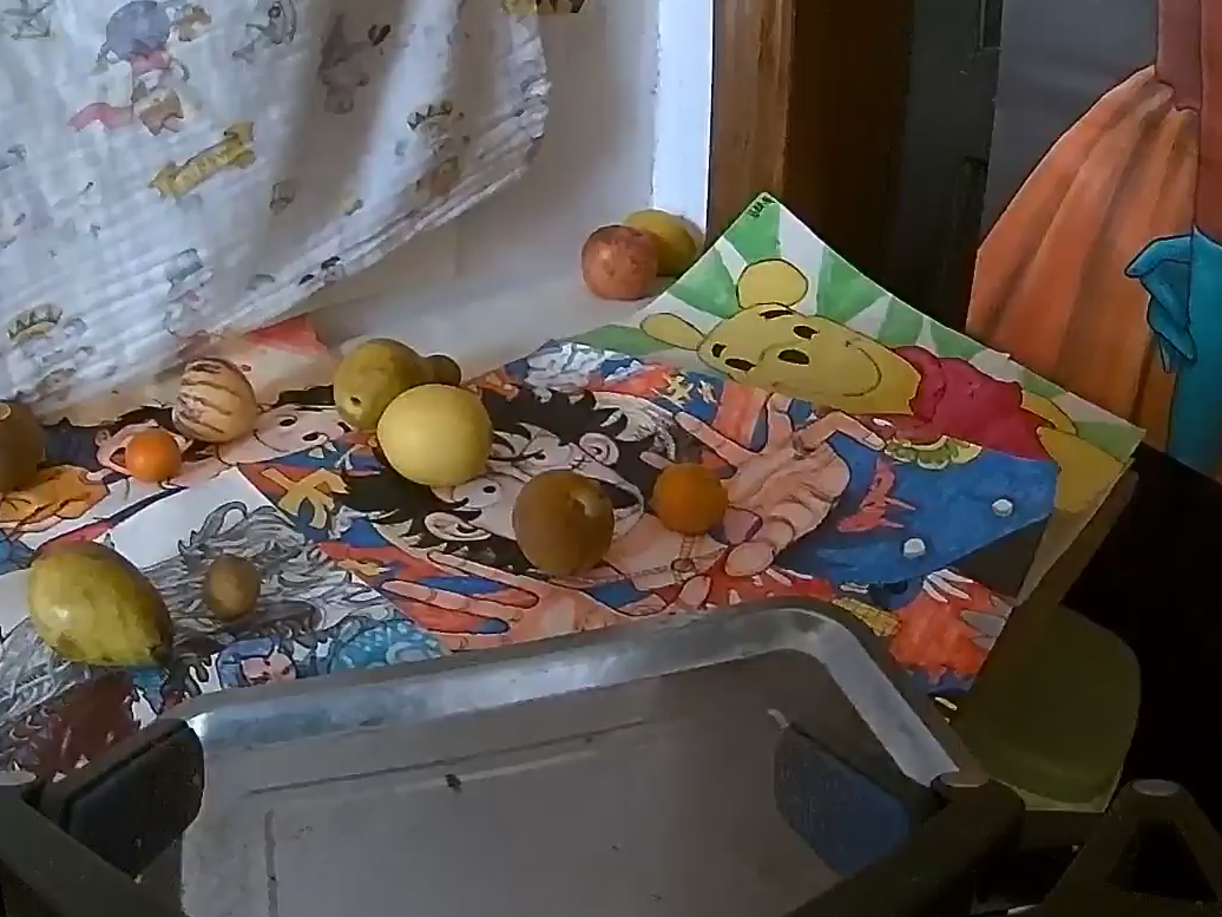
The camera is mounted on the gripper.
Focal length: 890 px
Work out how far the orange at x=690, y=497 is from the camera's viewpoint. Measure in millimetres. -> 434 mm
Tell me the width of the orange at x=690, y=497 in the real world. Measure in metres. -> 0.037 m
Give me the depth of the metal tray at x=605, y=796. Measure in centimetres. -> 31.0 cm
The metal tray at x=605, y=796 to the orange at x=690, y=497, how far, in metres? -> 0.176 m
